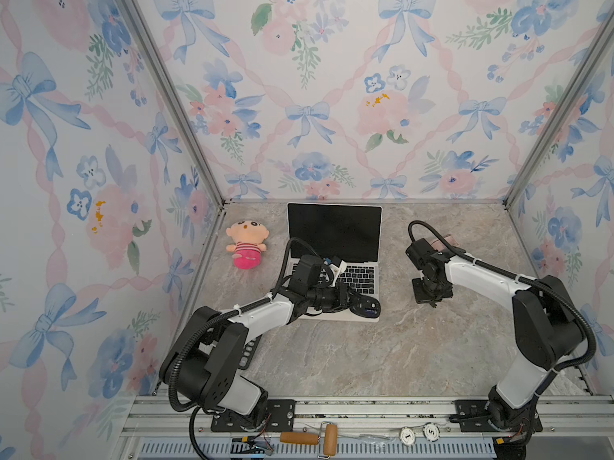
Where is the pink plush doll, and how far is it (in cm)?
(248, 236), 103.5 cm
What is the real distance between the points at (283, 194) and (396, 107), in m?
0.553
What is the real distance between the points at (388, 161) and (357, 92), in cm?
28.3
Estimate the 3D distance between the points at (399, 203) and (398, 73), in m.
0.485
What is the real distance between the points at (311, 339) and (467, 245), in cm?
63.6
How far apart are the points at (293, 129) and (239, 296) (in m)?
0.578
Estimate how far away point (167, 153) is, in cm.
91.8
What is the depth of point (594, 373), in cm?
84.5
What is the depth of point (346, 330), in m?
0.899
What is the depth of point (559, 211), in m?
0.980
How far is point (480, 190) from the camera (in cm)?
123.0
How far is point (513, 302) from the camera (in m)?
0.497
